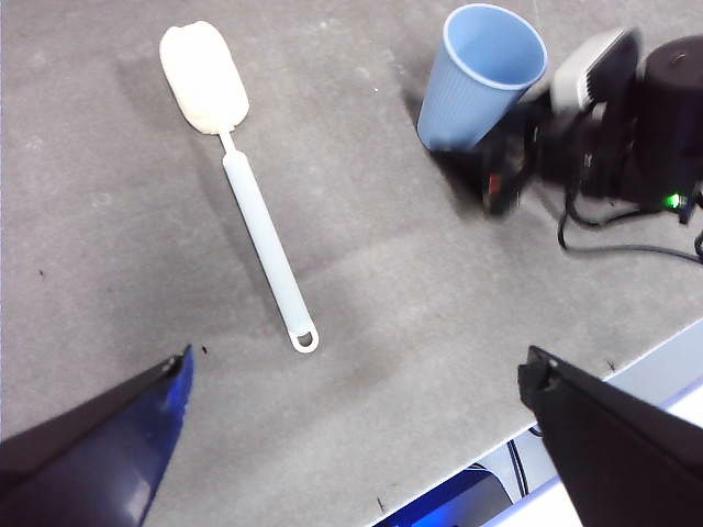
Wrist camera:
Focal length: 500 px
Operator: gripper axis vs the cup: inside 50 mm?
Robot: No.
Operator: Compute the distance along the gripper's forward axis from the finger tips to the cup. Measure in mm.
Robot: 274
